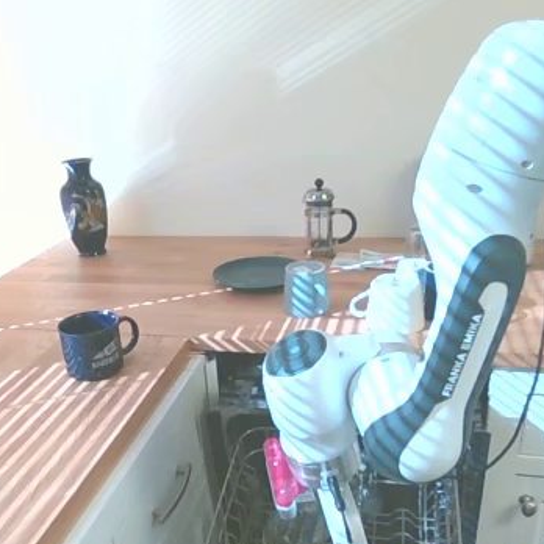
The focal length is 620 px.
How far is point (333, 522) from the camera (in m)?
0.680
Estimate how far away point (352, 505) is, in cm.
68.8
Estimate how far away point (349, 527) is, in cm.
67.8
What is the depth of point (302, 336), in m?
0.659
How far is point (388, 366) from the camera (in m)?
0.636
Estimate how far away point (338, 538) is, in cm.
68.3
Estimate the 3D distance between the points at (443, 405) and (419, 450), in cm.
4.8
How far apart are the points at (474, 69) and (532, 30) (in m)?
0.048
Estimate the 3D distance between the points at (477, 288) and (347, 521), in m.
0.303
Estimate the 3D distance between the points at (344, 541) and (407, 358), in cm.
21.6
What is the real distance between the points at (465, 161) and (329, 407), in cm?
27.5
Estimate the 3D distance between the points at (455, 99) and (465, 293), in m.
0.165
